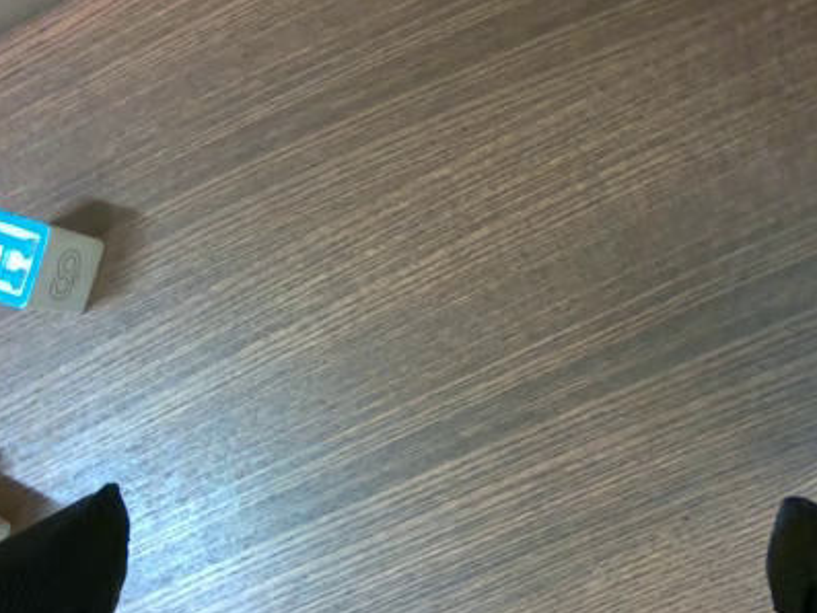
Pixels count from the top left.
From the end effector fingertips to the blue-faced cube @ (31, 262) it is 20.0 centimetres.
